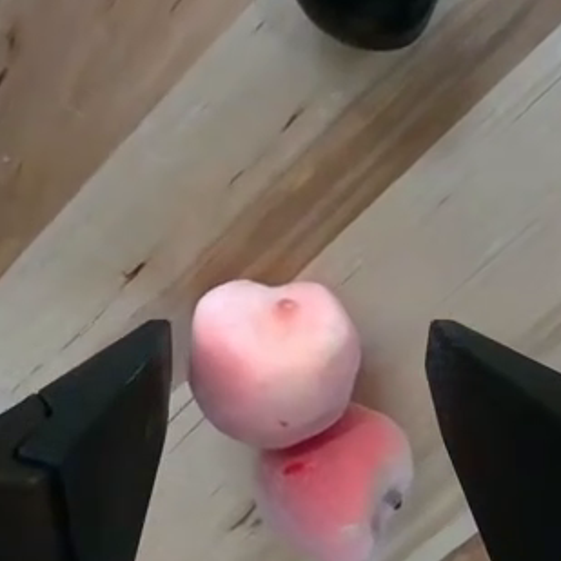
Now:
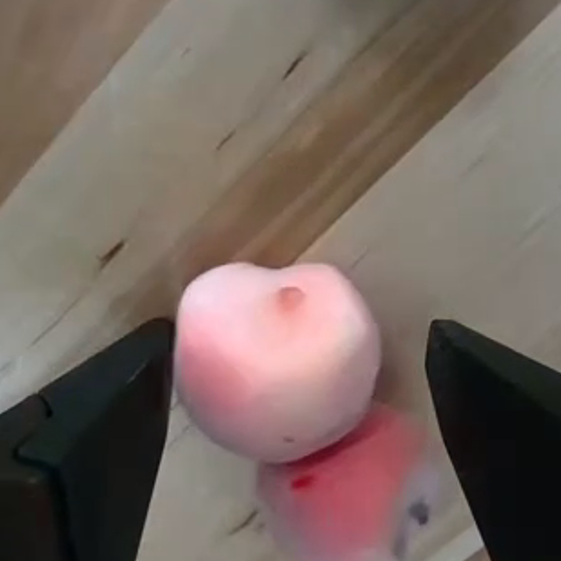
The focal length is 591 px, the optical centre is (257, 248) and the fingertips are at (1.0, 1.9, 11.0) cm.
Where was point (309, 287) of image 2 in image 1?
[303, 300]
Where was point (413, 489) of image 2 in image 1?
[387, 477]
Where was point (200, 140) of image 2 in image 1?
[214, 177]
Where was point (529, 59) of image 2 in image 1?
[483, 118]
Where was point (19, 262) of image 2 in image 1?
[57, 275]
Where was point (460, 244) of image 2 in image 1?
[429, 268]
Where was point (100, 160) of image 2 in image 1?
[132, 191]
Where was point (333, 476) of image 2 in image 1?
[320, 463]
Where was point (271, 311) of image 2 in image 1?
[270, 319]
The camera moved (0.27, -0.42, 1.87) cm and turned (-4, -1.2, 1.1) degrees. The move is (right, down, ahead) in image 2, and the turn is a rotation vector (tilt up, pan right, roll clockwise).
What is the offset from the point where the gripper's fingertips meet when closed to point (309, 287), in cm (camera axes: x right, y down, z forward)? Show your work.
Match in image 1: (303, 300)
Lens distortion: small
Corrected for the turn = (303, 300) rotated by (4, 1.2, -1.1) degrees = (316, 258)
Disparity in y = 258 - 287 = -29 px
Pixels from centre = 258 - 248 = 10 px
Depth = (focal length × move down - pixels from centre × move ahead) / disparity = (591 × (-0.42) - 10 × 1.87) / (-29) = (-248.22 - 18.7) / (-29) = -266.92 / (-29) = 9.2 cm
Right of the camera = (x - centre x) × depth / focal length = (309 - 257) × 9.2 / 591 = 0.8 cm
Down from the camera = (y - centre y) × depth / focal length = (287 - 248) × 9.2 / 591 = 0.6 cm
From the fingertips = (right, down, depth) - fingertips = (0.8, 0.6, 9.2) - (1.0, 1.9, 11.0) = (-0.2, -1.3, -1.8) cm
If I closed now, would that point be between the fingertips? no
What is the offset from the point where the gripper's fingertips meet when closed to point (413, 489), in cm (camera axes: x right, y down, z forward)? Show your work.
Match in image 1: (387, 477)
Lens distortion: small
Corrected for the turn = (387, 477) rotated by (4, 1.2, -1.1) degrees = (401, 429)
Disparity in y = 429 - 489 = -60 px
Pixels from centre = 429 - 248 = 181 px
Depth = (focal length × move down - pixels from centre × move ahead) / disparity = (591 × (-0.42) - 181 × 1.87) / (-60) = (-248.22 - 338.47) / (-60) = -586.69 / (-60) = 9.8 cm
Right of the camera = (x - centre x) × depth / focal length = (413 - 257) × 9.8 / 591 = 2.6 cm
Down from the camera = (y - centre y) × depth / focal length = (489 - 248) × 9.8 / 591 = 4.0 cm
From the fingertips = (right, down, depth) - fingertips = (2.6, 4.0, 9.8) - (1.0, 1.9, 11.0) = (1.6, 2.1, -1.2) cm
If I closed now, would that point be between the fingertips? maybe
